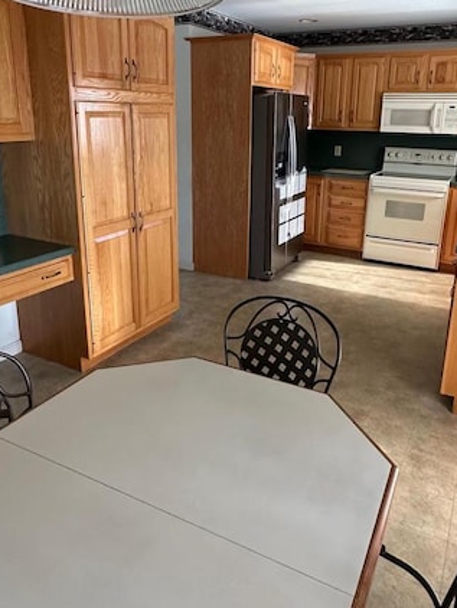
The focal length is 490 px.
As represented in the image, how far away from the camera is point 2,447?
1.36m

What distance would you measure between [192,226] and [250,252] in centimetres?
67

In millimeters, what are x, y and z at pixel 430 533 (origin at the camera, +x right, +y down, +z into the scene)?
(786, 869, 1998)

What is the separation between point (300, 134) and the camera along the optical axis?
4688 mm

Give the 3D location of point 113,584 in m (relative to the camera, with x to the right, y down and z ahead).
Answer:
(-0.22, 0.52, 1.00)

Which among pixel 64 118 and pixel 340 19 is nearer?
pixel 64 118

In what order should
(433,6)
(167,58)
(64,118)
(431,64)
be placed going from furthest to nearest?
(431,64) → (433,6) → (167,58) → (64,118)

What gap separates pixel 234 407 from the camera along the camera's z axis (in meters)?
1.55

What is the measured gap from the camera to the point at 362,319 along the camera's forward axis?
3885mm

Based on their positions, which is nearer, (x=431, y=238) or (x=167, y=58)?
(x=167, y=58)

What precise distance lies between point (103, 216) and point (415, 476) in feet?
7.10

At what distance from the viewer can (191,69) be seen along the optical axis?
13.8 feet

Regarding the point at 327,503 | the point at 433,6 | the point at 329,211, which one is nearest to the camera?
the point at 327,503

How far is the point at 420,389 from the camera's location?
9.70ft

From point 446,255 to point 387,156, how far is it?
1.34 m

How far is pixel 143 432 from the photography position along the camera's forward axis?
1.42m

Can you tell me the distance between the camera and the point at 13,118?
8.31 feet

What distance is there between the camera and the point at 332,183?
209 inches

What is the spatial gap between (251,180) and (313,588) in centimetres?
375

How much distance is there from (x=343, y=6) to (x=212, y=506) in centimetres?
413

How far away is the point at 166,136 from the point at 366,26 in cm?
307

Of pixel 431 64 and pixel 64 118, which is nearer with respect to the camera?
pixel 64 118

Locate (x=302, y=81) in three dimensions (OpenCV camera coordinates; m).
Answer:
(0.79, -2.41, 4.95)
